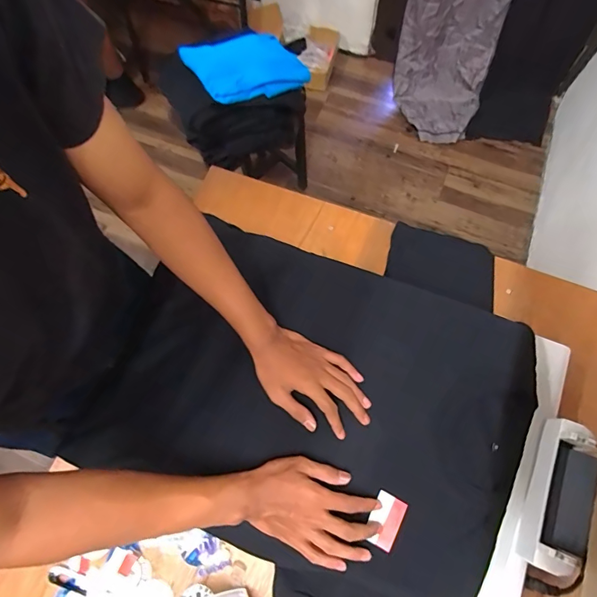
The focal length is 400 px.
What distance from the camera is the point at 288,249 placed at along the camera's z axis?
26.80 inches

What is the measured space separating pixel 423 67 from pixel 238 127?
3.751 ft

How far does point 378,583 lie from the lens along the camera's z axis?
50.9cm

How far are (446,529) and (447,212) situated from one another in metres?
1.435

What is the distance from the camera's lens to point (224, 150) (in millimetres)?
1083

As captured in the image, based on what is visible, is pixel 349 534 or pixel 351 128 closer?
pixel 349 534

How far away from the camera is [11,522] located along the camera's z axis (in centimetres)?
33.8

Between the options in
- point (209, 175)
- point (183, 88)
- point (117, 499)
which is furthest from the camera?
point (183, 88)

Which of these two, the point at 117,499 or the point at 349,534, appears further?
the point at 349,534

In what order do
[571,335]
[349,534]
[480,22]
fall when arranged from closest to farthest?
[349,534]
[571,335]
[480,22]

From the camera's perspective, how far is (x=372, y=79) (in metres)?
1.928

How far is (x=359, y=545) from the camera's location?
0.500 meters

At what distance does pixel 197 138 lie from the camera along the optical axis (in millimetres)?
1053

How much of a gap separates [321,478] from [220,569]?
24.0cm

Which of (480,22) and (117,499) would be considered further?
(480,22)

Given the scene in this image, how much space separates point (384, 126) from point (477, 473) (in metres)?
1.656

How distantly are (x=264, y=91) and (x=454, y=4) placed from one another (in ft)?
3.469

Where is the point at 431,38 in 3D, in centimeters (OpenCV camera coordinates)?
(53.0, -104.0, 160.3)

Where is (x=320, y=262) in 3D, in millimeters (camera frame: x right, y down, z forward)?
(37, -59, 664)

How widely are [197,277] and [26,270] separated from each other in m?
0.196

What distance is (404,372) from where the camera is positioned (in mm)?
612

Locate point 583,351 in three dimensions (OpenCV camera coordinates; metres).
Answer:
(0.487, 0.090, 0.683)

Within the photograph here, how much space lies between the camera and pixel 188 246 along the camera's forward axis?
0.478 metres
